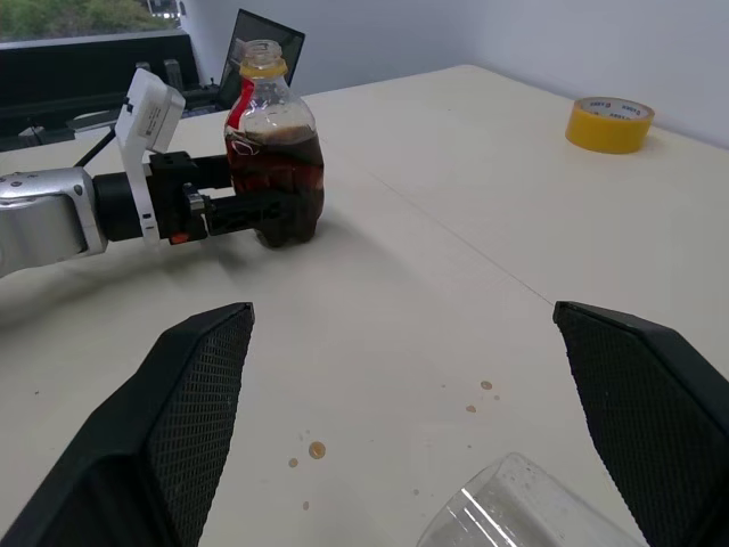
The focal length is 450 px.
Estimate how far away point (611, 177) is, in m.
0.472
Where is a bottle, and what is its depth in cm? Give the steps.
Pixel: (271, 139)
Endpoints: (252, 41), (290, 239)
Apparent size = sqrt((290 - 252)**2 + (239 - 41)**2) = 202 px
Actual size ~ 14.7 cm
Depth = focal length * actual size / apparent size = 450 * 14.7 / 202 = 32.7 cm
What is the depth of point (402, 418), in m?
0.243
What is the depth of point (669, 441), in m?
0.066
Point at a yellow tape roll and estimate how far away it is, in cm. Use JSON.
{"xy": [606, 124], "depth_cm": 50.3}
